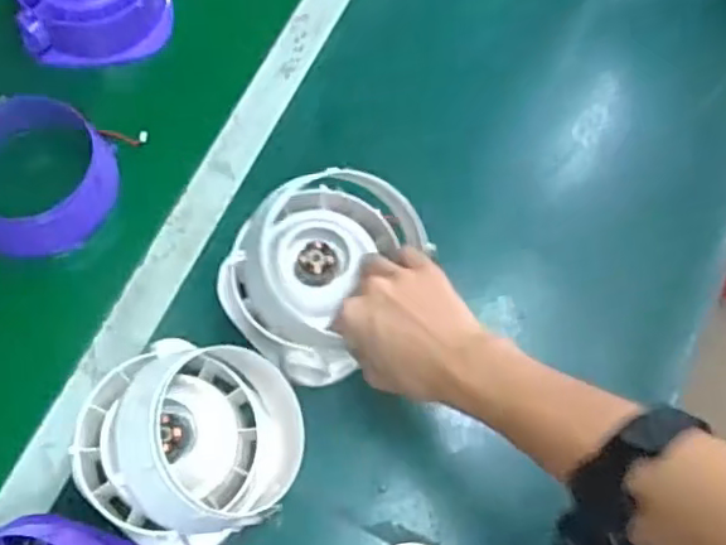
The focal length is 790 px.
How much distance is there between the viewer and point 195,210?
2.174ft

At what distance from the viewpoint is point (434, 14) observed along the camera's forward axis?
741 millimetres

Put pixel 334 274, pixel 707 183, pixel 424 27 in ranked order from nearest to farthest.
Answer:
pixel 334 274
pixel 707 183
pixel 424 27

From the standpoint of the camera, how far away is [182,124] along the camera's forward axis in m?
0.924

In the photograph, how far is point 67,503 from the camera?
1.858 ft

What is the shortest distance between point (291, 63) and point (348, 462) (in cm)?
35.5

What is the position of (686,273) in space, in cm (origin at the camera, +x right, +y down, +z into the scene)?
(24.8, 0.2, 62.0)

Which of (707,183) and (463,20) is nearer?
(707,183)

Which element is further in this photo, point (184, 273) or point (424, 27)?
point (424, 27)

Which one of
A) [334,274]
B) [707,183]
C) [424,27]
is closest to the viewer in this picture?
[334,274]

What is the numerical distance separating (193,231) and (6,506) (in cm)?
25.5

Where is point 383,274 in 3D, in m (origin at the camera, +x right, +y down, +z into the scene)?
(0.013, 0.003, 0.528)

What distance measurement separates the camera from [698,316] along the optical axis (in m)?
0.611

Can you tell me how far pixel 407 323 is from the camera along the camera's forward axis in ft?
1.607

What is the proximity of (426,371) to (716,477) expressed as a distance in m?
0.187

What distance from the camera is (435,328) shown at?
47.9cm

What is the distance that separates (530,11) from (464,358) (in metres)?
0.405

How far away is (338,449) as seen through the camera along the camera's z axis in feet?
1.946

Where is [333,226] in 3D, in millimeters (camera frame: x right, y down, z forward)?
(-23, -33, 588)

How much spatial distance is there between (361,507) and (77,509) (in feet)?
0.691

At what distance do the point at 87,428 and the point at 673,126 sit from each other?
1.700 ft

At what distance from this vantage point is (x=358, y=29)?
73.0 cm
